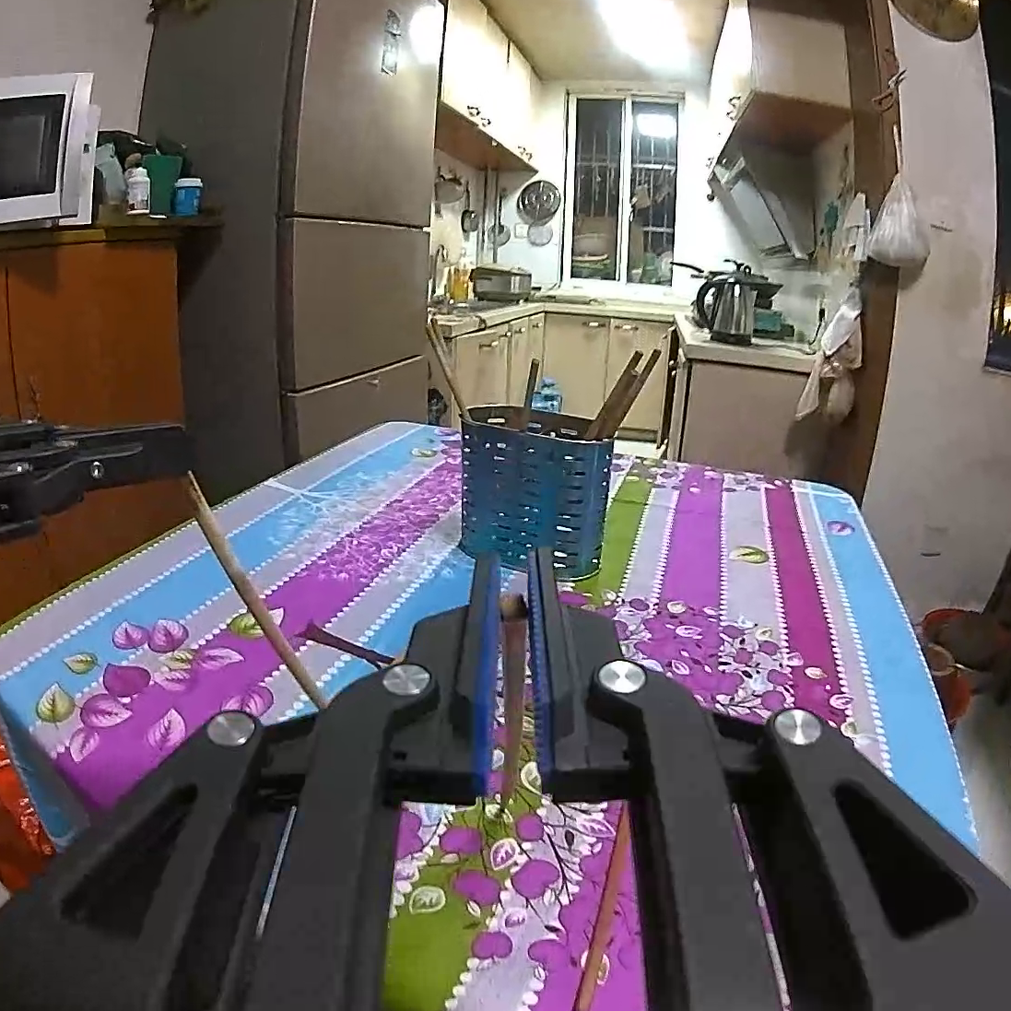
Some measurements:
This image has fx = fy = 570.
6.6 cm of clearance, enough for the basket at (534, 487)? Answer yes or no.
No.
What is the depth value of the tall fridge? Give it in cm. Reply in plain English.
Measured from the camera, the tall fridge is 89 cm away.
